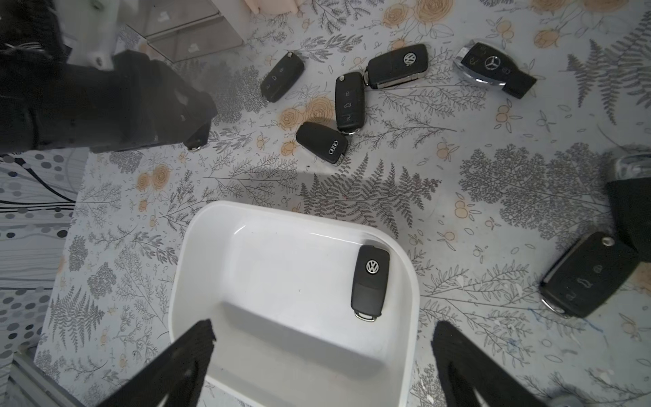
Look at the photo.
In the left-right direction, how far is the VW key from the fingers?
[a] left 5 centimeters
[b] right 5 centimeters
Answer: b
find the forward offset of the VW key from the fingertips along the gripper's pointing direction
[a] 18 centimeters
[b] 11 centimeters
[c] 7 centimeters
[d] 4 centimeters
Answer: b
how far ahead along the gripper direction is the box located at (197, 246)
[a] 15 centimeters
[b] 11 centimeters
[c] 22 centimeters
[d] 31 centimeters
Answer: a
State whether the box appears left or right of the gripper.
[a] right
[b] left
Answer: b
